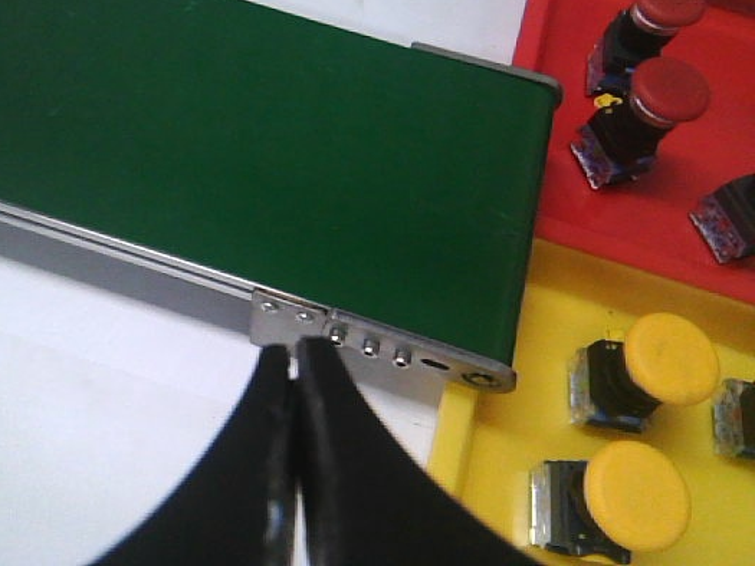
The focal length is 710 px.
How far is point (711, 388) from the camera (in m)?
0.28
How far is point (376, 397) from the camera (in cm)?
34.9
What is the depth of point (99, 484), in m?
0.32
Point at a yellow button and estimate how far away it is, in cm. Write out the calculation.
Pixel: (637, 502)
Edges: (602, 530), (671, 462)
Apparent size = sqrt((671 - 602)^2 + (530 - 462)^2) = 97 px
Real size: about 3.7 cm
Depth = focal length * real size / apparent size = 710 * 3.7 / 97 = 27.1 cm
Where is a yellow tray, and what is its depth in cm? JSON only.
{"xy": [584, 299], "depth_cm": 37.4}
